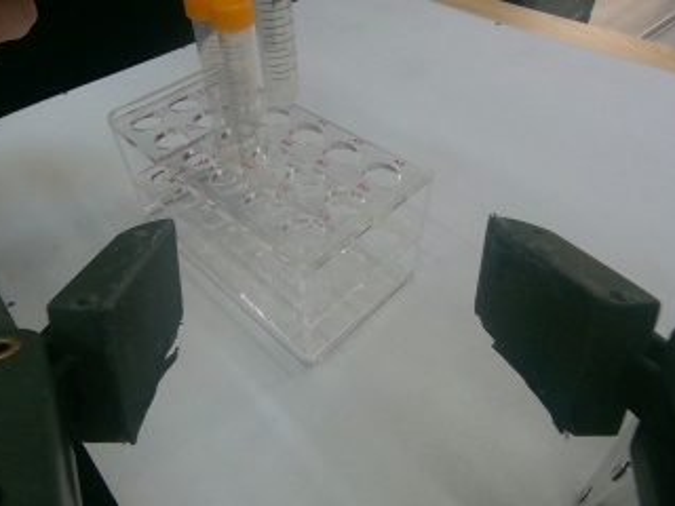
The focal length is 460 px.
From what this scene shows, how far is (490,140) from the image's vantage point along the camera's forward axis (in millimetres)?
339

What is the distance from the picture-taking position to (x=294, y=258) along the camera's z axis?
170mm

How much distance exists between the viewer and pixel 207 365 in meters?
0.216

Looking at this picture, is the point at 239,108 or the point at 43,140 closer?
the point at 239,108

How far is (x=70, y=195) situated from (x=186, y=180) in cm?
14.9

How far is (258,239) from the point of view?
179 millimetres

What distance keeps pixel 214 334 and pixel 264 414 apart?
5.1 cm

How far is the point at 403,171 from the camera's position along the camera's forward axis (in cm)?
20.3

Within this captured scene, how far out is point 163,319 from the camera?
88 millimetres

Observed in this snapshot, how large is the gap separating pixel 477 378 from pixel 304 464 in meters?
0.087

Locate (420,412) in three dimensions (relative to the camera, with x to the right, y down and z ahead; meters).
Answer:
(0.036, 0.070, 0.204)

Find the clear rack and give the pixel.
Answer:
[315, 226]

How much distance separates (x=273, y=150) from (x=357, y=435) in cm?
13.4

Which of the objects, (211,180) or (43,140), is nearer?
(211,180)

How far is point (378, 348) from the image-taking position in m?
0.224

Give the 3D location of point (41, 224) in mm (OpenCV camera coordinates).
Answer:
(-192, -19, 280)

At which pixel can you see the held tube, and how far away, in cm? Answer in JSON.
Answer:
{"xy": [275, 49], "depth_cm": 20.2}

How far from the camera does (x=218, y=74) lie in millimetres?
243

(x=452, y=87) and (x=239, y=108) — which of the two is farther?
(x=452, y=87)
